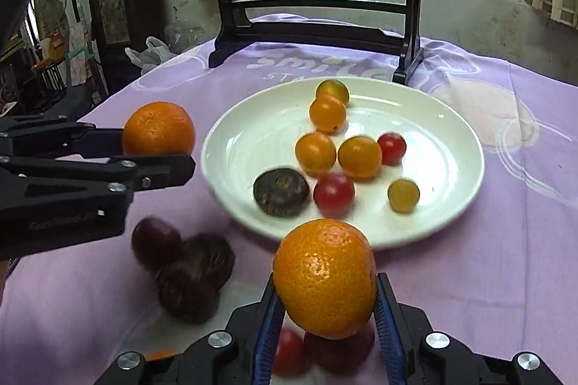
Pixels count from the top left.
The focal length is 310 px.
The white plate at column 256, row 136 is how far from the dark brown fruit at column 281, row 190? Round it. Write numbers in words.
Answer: Twelve centimetres.
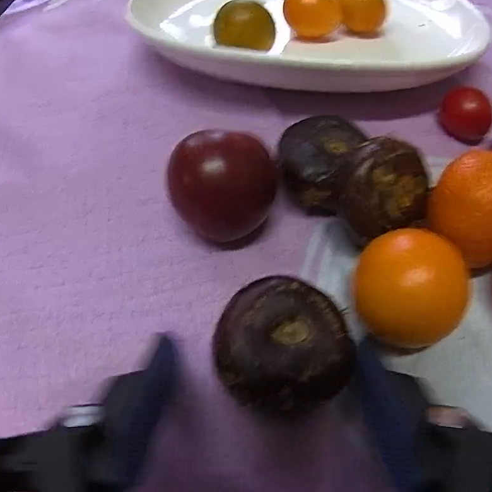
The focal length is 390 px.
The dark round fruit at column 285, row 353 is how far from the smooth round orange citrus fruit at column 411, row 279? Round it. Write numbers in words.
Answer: Four centimetres.
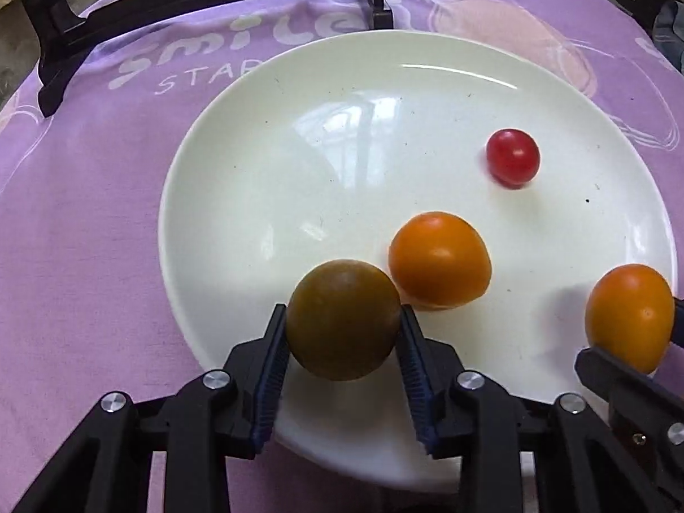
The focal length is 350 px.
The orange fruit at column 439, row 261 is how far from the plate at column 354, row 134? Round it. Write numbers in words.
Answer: Ten centimetres.
